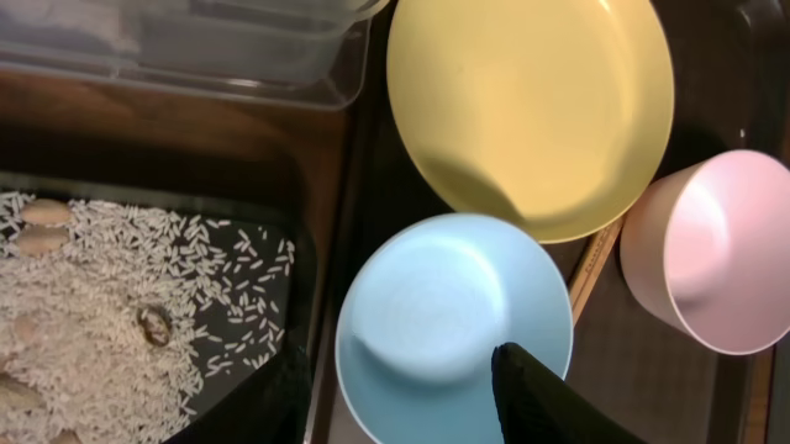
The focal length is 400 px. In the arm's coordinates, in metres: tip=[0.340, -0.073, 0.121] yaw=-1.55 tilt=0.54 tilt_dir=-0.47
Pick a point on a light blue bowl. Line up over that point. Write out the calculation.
Light blue bowl: pixel (459, 291)
Going straight down, the gripper lands at: (344, 301)
Error right in the picture: about 0.074 m
Error up in the picture: about -0.005 m, after correcting for the viewing angle (in raw pixels, the point is above the landing spot)
Picture right, in the arm's axes = (cos(yaw), sin(yaw)) = (cos(-1.55), sin(-1.55)) = (0.021, -1.000)
Picture up, in the arm's axes = (-sin(yaw), cos(yaw)) = (1.000, 0.021)
Move = error right * picture right + error up * picture up = 0.074 * (0.021, -1.000) + (-0.005) * (1.000, 0.021) = (-0.003, -0.074) m
Target = tip + move = (0.340, -0.073) + (-0.003, -0.074) = (0.337, -0.147) m
Distance to move = sqrt((-0.003)^2 + (-0.074)^2) = 0.074 m
Lined up before moving (within 0.02 m)? 0.074 >= 0.02, so no
